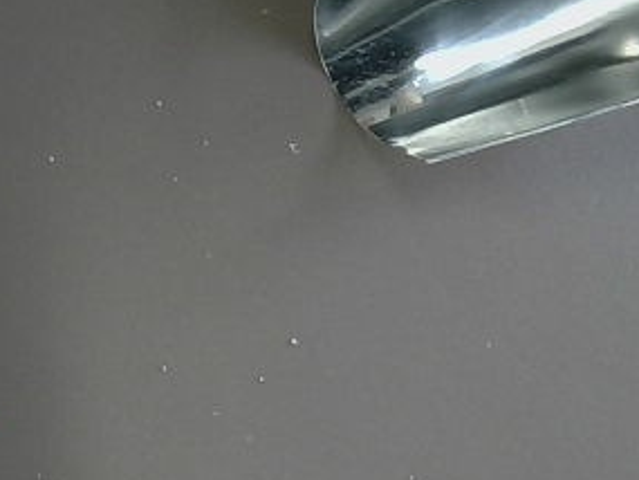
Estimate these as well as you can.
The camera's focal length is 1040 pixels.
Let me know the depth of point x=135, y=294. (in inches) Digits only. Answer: 13.2
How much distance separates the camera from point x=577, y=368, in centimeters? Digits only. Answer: 35.0
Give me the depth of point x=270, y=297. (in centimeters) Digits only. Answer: 33.8
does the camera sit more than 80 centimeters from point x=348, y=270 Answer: no
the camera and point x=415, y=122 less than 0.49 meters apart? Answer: yes
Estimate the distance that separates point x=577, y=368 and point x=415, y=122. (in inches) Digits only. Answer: 4.0
